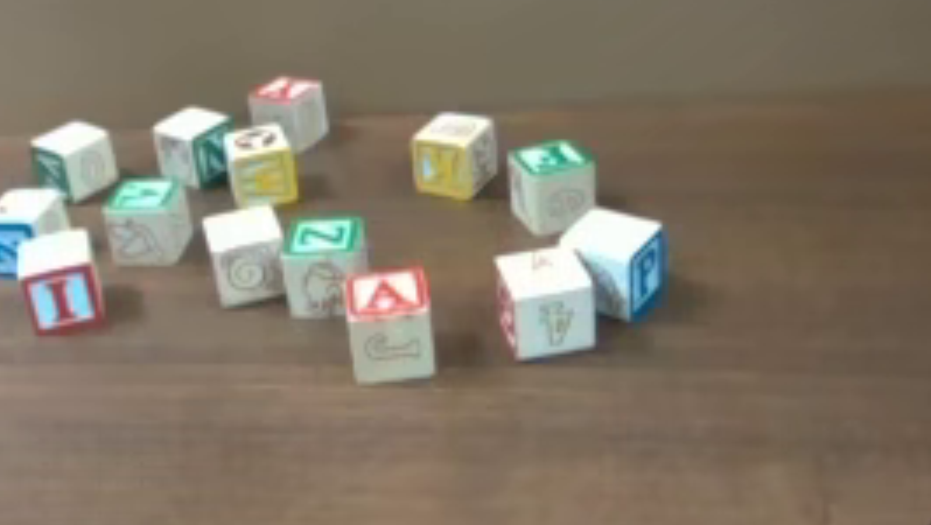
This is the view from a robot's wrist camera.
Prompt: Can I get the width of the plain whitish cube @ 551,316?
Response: About 34 mm

